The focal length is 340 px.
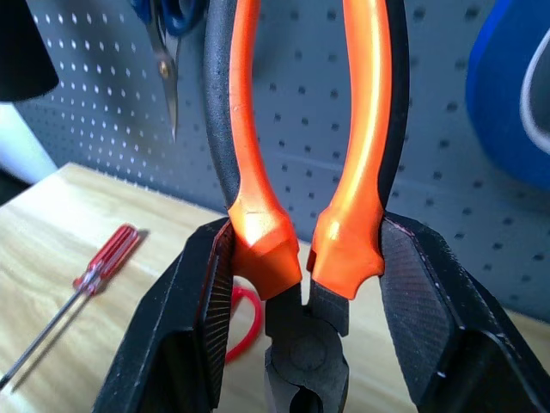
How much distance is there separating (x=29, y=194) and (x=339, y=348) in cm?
56.2

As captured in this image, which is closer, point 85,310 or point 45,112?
point 85,310

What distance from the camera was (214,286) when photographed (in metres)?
0.072

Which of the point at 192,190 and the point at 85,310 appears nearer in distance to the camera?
the point at 85,310

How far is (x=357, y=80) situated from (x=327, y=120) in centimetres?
17.5

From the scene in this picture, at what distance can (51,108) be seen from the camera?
1.650ft

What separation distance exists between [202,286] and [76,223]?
1.438 ft

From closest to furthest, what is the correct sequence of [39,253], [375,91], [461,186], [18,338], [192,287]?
[192,287]
[375,91]
[461,186]
[18,338]
[39,253]

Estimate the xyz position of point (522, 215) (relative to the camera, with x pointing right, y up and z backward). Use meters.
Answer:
(0.173, -0.007, -0.231)

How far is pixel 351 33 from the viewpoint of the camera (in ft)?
0.303

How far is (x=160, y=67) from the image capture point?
0.251 metres

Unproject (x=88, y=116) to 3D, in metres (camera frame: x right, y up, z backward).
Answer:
(-0.247, 0.121, -0.457)

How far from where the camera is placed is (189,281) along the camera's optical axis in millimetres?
69

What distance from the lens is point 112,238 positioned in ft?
1.221

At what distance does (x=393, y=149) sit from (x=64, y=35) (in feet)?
1.322

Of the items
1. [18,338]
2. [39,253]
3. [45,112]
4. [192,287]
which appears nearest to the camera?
[192,287]

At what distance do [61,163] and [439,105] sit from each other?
0.625 metres

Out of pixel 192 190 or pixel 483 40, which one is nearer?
pixel 483 40

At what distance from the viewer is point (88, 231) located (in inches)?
16.54

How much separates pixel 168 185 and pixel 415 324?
0.428m

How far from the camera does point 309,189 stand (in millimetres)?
324

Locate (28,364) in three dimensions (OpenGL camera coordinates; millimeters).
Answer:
(-215, -141, -298)

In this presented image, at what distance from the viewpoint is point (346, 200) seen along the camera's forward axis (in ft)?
0.289
